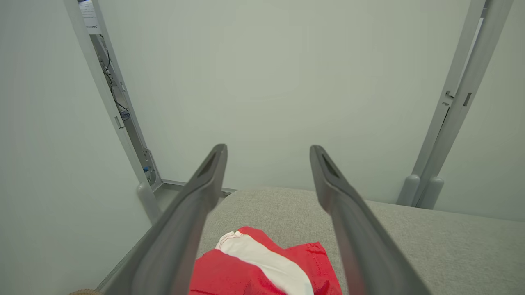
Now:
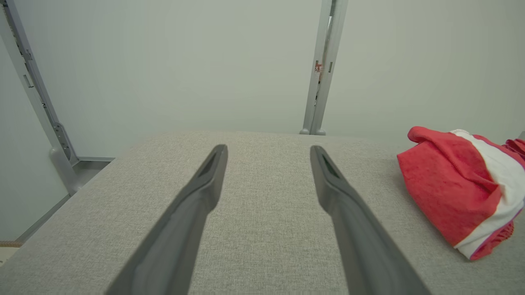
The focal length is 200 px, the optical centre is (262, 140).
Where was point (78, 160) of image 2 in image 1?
[161, 183]
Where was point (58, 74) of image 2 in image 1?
[147, 104]
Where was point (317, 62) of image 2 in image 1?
[448, 93]
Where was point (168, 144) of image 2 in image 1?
[261, 224]
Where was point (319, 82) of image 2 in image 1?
[445, 120]
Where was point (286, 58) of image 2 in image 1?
[401, 88]
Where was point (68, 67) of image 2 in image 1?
[155, 98]
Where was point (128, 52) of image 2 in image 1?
[211, 84]
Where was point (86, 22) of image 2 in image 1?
[172, 55]
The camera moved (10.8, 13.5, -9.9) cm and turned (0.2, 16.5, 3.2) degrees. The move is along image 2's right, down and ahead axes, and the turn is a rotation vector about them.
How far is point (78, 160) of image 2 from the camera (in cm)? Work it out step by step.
Same point in image 1: (161, 183)
Lens distortion: too large to triangulate
Depth ≈ 82.7 cm
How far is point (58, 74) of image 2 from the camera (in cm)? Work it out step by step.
Same point in image 1: (147, 104)
Lens distortion: too large to triangulate
Depth ≈ 67.9 cm
